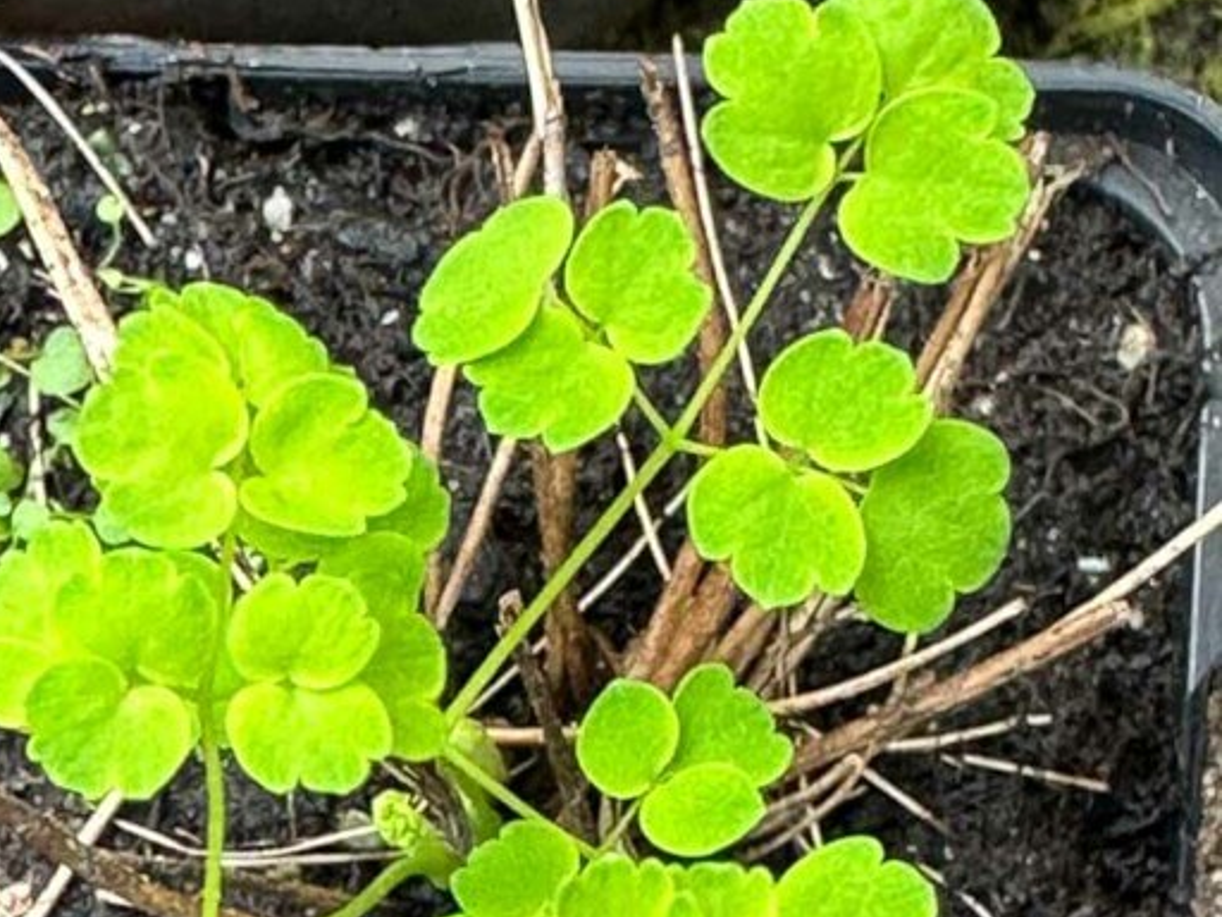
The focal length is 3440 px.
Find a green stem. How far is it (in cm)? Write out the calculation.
Pixel: (647, 464)
Endpoints: (452, 727), (853, 149)
Span in the image = √((853 - 452)² + (727 - 149)²) = 703 px
Physical span ≈ 4.5 cm
Depth = focal length × physical span / span in the image = 3440 × 4.5 / 703 = 22.0 cm
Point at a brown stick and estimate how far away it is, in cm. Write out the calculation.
Pixel: (710, 426)
Endpoints: (652, 63), (671, 684)
Span in the image = √((671 - 652)² + (684 - 63)²) = 621 px
Physical span ≈ 4.4 cm
Depth = focal length × physical span / span in the image = 3440 × 4.4 / 621 = 24.4 cm
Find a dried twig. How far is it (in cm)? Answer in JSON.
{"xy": [151, 889], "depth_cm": 23.8}
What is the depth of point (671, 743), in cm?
21.7
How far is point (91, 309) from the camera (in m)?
0.261
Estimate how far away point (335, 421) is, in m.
0.205
